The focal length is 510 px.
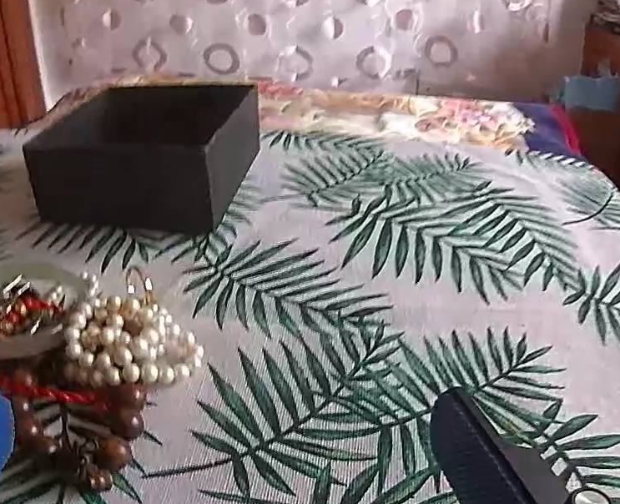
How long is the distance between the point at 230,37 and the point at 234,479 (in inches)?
83.97

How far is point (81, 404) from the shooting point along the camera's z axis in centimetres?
19.4

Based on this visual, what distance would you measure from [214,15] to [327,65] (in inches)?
20.71

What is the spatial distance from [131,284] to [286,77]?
201.5 cm

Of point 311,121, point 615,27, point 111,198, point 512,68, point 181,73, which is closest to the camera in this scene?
point 111,198

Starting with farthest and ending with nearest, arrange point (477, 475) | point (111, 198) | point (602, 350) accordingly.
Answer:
point (111, 198) → point (602, 350) → point (477, 475)

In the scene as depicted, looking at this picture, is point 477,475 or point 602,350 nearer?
point 477,475

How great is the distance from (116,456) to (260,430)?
0.056m

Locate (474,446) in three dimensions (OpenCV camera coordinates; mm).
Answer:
(33, 37, 91)

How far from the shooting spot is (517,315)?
0.248 metres

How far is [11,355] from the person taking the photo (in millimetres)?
188

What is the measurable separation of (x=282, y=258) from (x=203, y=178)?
2.46 inches

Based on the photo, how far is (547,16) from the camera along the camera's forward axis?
1.824m

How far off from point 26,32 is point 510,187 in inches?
92.03

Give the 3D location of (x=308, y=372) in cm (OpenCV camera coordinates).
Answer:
(0.0, 5.1, 21.7)

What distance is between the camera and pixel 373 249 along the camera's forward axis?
0.294 meters

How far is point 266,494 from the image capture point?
168 millimetres

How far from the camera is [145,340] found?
0.203 meters

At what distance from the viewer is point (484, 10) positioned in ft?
6.094

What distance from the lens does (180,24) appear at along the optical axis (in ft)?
6.596

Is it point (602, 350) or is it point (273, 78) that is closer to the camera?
point (602, 350)

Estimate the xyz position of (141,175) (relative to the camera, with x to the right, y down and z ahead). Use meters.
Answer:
(-0.096, -0.044, 0.283)
